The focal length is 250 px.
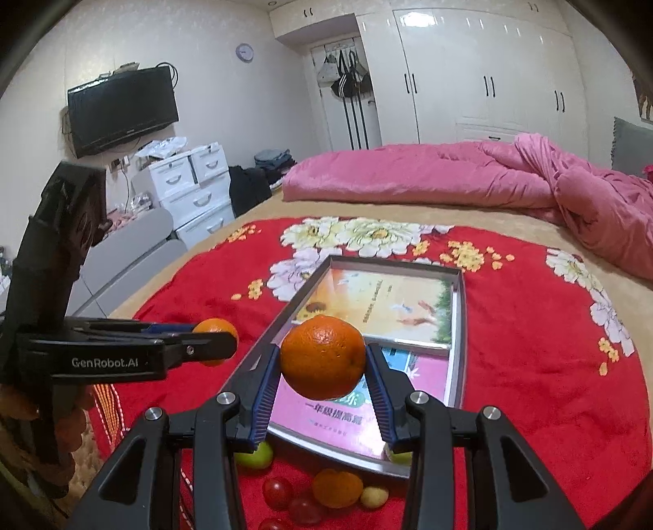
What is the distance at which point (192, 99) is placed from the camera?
4.437 ft

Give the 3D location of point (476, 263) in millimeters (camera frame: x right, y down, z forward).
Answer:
(260, -38, 369)

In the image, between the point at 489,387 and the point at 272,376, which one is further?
the point at 489,387

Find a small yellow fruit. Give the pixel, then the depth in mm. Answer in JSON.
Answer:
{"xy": [374, 496], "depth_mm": 143}

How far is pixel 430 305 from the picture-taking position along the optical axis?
31.8 centimetres

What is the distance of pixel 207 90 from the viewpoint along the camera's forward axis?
4.687ft

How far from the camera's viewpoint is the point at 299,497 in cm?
15.1

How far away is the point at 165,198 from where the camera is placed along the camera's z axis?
1.126m

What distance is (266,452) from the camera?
18.7cm

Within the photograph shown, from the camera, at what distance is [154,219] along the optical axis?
40.78 inches

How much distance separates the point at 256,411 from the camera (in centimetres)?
7.2

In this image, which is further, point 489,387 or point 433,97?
point 433,97

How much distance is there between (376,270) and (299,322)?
0.157m

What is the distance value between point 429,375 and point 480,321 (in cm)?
11.1

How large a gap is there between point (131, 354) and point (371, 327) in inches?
10.32

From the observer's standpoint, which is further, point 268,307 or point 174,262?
point 174,262

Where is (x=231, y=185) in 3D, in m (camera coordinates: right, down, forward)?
(-0.623, -0.672, 1.514)

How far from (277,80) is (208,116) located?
3.809 ft
